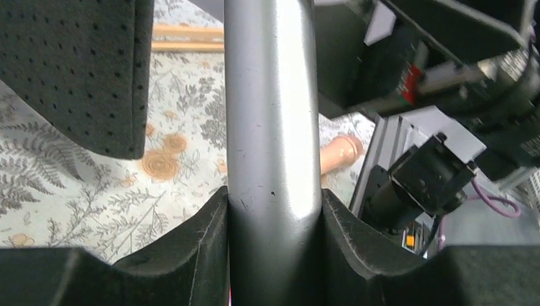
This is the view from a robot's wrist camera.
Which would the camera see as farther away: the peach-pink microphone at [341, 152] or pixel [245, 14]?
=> peach-pink microphone at [341, 152]
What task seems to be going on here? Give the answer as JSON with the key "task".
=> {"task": "holding or moving a shiny silver cylinder over a table with a floral pattern"}
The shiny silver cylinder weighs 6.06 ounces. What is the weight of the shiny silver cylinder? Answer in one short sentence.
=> The shiny silver cylinder weighs 6.06 ounces.
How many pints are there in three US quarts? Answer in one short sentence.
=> There are six pints in three US quarts.
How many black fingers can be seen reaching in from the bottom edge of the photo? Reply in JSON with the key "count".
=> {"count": 2}
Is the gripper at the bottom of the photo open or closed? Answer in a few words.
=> Closed around an object
